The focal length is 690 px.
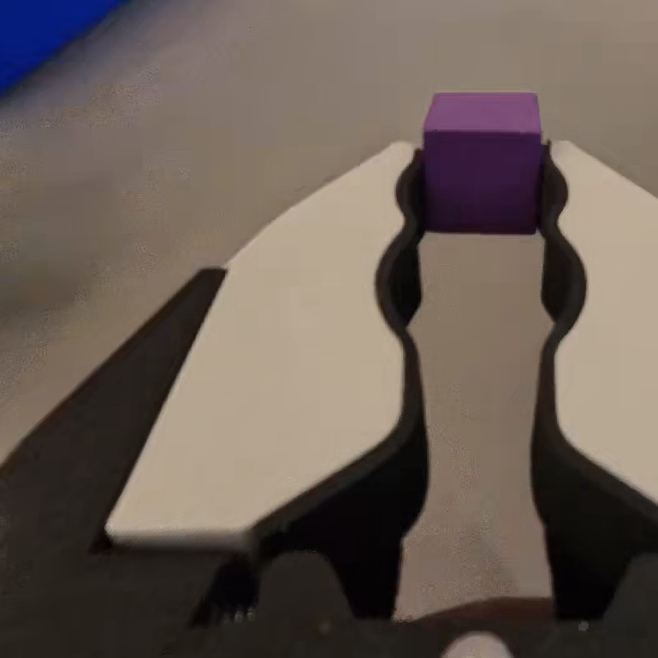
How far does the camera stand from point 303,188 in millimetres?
358

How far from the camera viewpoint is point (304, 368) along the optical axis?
8.4cm

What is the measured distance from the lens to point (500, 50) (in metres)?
0.357

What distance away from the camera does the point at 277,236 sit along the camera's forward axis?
10.3 centimetres

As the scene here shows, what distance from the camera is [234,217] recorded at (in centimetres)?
36.5

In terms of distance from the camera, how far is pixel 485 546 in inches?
9.23
